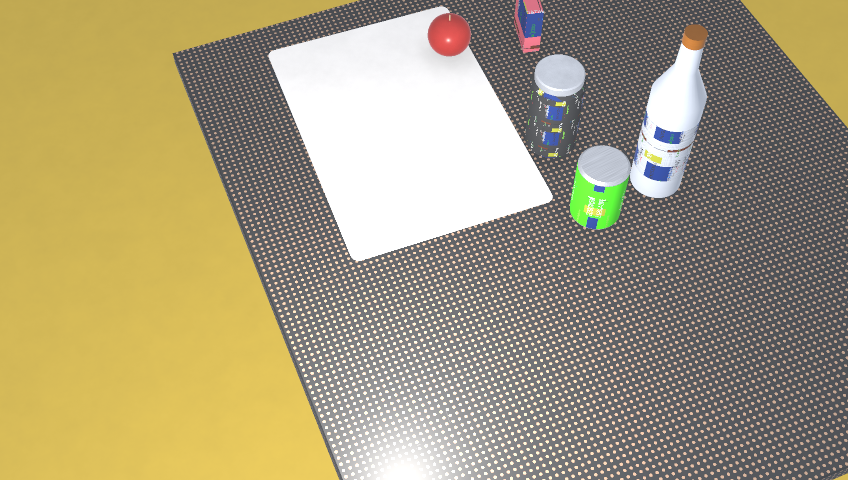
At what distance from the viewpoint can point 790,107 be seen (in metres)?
1.734

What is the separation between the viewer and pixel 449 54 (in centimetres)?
177.0

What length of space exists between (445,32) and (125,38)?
1.248 metres

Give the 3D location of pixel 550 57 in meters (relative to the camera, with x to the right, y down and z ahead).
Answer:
(0.183, -0.264, 1.585)

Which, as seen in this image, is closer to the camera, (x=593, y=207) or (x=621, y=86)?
(x=593, y=207)

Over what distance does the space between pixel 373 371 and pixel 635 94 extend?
25.35 inches

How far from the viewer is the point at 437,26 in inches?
69.00

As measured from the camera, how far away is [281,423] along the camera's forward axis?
211.2 cm

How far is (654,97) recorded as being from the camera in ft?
4.893

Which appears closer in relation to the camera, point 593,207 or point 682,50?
point 682,50

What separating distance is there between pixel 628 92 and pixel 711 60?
0.160 m

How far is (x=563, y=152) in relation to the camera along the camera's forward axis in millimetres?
1661

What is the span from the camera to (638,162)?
1.600 metres

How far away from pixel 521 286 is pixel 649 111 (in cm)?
30.1

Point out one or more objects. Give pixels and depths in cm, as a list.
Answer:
- bottle (671, 120): 149.1 cm
- can (599, 186): 151.0 cm

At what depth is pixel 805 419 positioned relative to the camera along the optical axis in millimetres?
1423

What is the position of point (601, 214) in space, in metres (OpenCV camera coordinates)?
(0.253, -0.036, 1.561)
